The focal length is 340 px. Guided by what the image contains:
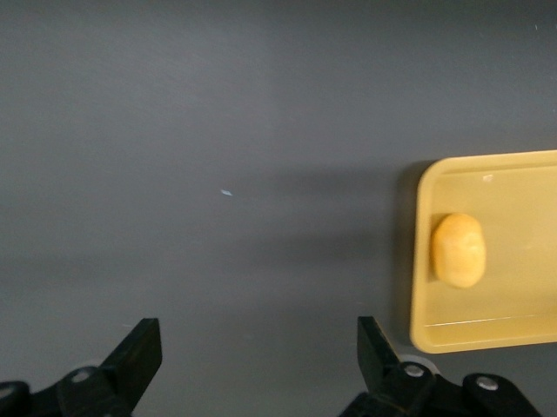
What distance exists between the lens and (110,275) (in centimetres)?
42.3

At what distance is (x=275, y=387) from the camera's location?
1.581 feet

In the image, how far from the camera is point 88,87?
363 mm

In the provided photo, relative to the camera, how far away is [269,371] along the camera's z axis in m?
0.474

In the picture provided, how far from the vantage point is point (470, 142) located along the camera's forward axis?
0.403 m

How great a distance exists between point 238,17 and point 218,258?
0.276 m

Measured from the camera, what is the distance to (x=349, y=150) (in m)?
0.398

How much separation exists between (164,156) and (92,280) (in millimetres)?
186

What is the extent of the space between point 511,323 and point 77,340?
0.593m

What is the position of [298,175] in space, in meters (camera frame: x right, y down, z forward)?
(0.020, -0.044, 0.402)

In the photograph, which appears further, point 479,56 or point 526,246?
point 526,246

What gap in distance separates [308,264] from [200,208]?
0.153m

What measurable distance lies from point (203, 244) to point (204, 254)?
0.013 meters

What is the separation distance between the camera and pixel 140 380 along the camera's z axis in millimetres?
129

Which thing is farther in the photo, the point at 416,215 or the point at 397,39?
the point at 416,215

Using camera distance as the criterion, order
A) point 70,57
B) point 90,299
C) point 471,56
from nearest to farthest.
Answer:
point 70,57 < point 471,56 < point 90,299

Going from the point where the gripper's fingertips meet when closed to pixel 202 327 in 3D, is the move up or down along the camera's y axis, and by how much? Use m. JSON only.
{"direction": "down", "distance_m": 0.093}

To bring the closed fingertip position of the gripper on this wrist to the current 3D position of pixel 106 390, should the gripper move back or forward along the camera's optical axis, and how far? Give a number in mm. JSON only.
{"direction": "back", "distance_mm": 69}

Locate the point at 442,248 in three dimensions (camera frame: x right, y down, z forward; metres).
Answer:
(0.190, 0.042, 0.396)

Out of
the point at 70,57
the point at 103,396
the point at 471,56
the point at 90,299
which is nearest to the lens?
the point at 103,396

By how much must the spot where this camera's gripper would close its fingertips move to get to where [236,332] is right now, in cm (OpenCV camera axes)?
(-5.0, 10.0, 29.0)

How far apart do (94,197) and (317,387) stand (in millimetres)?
395

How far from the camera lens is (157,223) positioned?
408 mm

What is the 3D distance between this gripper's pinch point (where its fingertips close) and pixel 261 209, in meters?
0.256

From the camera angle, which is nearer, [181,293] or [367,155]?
[367,155]

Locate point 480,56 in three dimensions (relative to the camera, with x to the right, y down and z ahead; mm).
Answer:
(226, -176, 378)

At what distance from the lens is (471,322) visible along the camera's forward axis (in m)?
0.469
